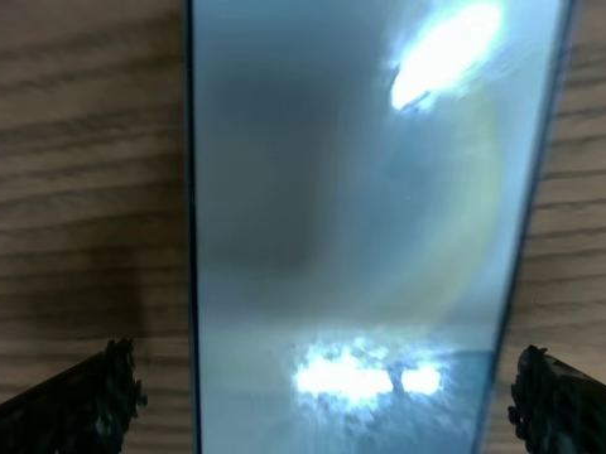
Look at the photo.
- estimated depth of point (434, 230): 0.10 metres
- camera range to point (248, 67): 0.09 metres
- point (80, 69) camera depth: 0.09 metres
